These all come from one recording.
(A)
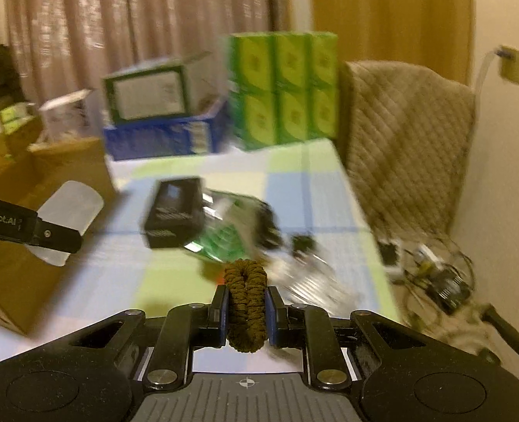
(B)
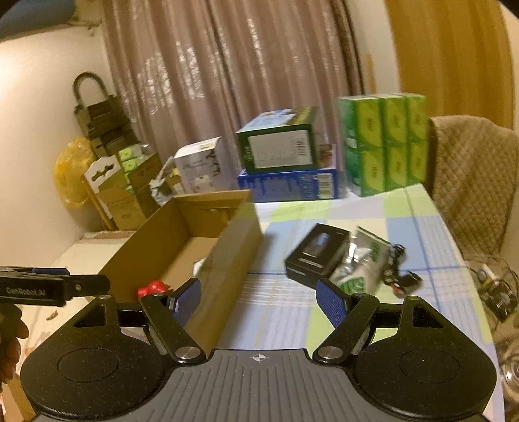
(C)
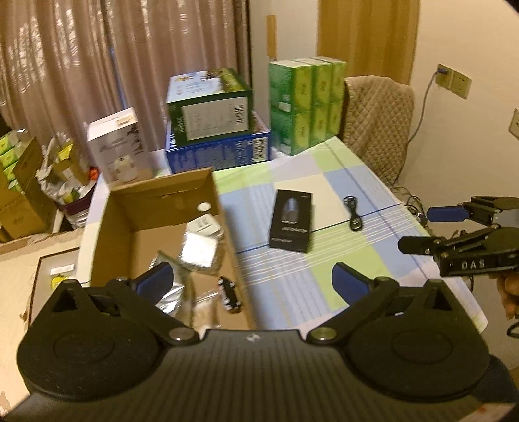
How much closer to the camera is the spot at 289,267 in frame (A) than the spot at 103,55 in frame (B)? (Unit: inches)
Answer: 44.0 in
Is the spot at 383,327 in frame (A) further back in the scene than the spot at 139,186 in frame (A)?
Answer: no
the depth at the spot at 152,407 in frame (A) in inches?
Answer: 1.7 in
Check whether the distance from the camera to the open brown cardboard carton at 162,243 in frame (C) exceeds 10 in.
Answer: yes
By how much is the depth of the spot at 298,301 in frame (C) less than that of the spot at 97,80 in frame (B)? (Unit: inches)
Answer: 42.9 in
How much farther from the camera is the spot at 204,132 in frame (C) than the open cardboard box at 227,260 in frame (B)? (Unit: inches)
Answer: 6.6 in
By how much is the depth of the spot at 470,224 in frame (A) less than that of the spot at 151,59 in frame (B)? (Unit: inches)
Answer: 26.7 in
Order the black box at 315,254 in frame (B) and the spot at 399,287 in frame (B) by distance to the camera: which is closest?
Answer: the spot at 399,287 in frame (B)
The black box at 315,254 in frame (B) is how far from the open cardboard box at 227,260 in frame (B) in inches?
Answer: 6.2 in
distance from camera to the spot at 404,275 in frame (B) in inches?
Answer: 14.1 in
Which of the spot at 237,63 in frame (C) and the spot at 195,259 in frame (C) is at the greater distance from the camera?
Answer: the spot at 237,63 in frame (C)
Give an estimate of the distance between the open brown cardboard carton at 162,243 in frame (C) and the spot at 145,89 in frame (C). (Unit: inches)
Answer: 49.7 in
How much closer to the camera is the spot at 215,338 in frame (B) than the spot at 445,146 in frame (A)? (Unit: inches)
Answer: 14.1 in
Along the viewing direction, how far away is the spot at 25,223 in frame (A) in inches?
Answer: 4.6 in
